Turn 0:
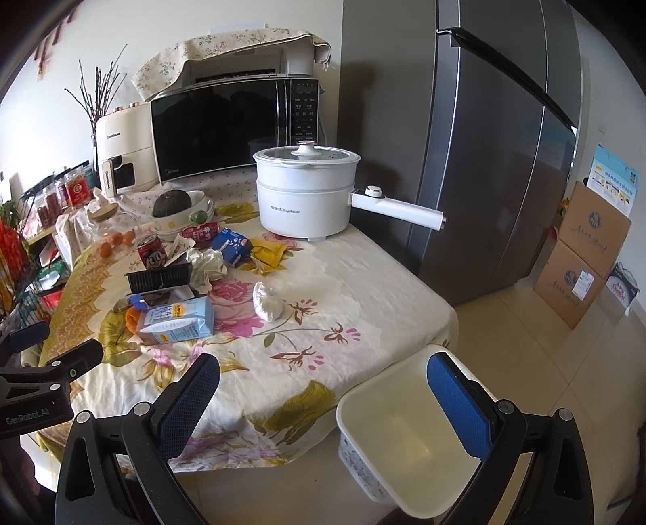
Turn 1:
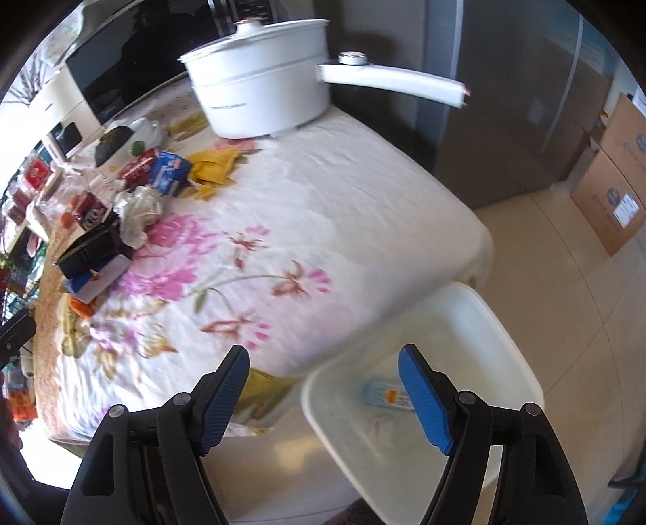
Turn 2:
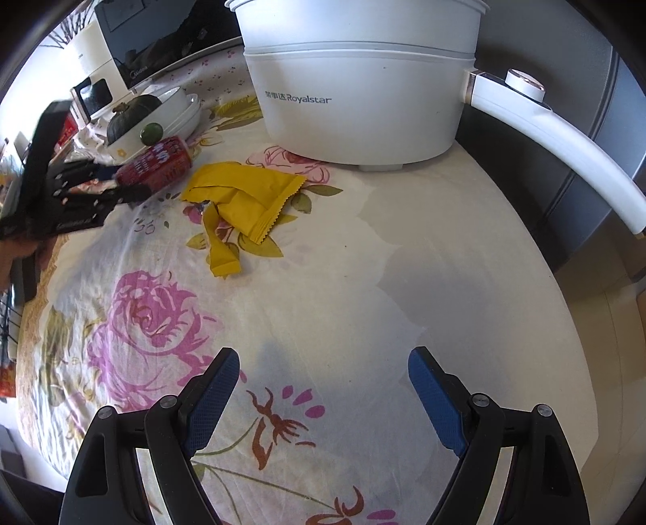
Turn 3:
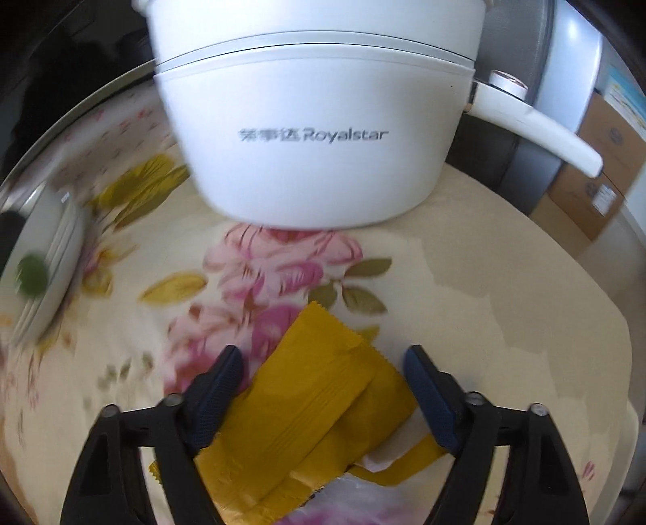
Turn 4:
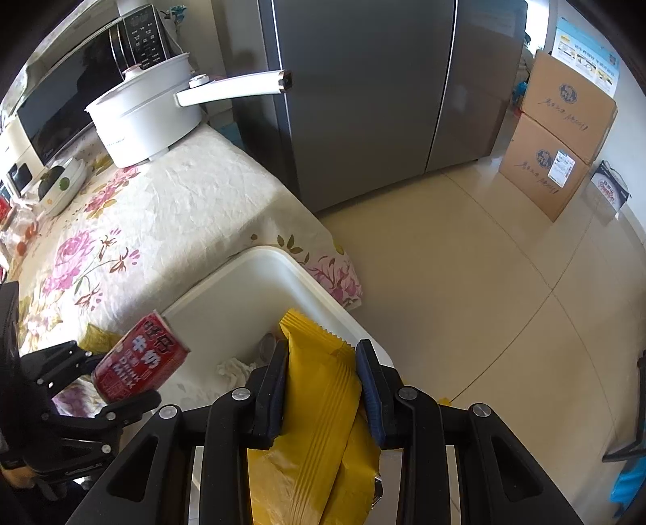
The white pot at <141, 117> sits 261 millimeters from the camera.
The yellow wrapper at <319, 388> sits 89 millimeters from the camera.
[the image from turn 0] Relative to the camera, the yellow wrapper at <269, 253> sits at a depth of 466 millimeters.
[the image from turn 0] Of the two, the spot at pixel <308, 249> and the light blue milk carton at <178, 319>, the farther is the spot at pixel <308, 249>.
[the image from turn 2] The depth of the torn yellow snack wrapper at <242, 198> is 180 millimeters.
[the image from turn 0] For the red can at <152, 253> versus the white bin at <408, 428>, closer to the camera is the red can.
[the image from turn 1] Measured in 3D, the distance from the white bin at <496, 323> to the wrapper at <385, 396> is 234 millimeters.
